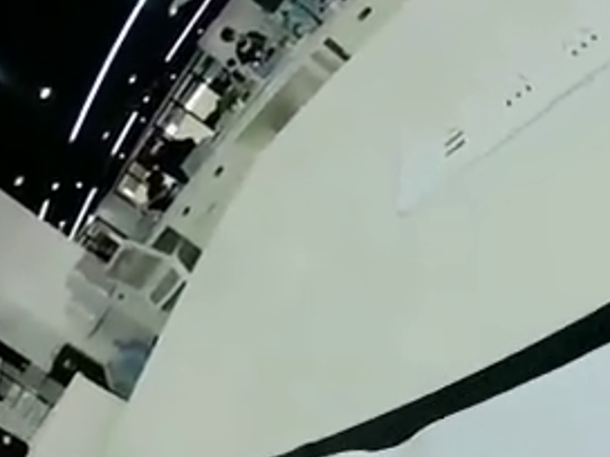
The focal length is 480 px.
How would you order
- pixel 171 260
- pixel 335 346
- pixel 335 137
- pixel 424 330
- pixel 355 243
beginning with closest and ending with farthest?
pixel 424 330 → pixel 335 346 → pixel 355 243 → pixel 335 137 → pixel 171 260

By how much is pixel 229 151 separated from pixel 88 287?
1812mm

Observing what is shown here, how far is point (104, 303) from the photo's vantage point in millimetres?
3490

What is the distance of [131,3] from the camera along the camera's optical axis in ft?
14.841

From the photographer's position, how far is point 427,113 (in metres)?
0.304

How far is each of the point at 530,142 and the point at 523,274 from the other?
0.231ft

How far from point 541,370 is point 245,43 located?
223.55 inches

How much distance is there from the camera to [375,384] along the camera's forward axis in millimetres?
163

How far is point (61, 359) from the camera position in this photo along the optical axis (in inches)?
151.01

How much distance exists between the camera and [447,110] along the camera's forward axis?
278mm

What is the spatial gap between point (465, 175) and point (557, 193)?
6.5cm

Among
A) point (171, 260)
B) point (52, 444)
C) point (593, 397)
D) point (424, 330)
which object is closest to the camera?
point (593, 397)

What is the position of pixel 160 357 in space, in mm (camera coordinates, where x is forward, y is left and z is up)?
(527, 171, -150)

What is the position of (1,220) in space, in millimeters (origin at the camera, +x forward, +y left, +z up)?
(4074, 3029, 187)

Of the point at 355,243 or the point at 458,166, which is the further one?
the point at 355,243

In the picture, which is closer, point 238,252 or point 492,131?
point 492,131

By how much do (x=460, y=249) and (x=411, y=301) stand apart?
28 mm

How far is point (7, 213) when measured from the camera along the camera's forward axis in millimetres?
4168

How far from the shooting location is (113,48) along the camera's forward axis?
4.765 metres

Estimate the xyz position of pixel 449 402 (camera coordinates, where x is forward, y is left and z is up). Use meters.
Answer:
(0.125, -0.042, -0.049)

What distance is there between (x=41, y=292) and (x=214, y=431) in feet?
13.997

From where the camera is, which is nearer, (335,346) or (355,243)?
(335,346)

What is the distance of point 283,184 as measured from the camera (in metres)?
0.550
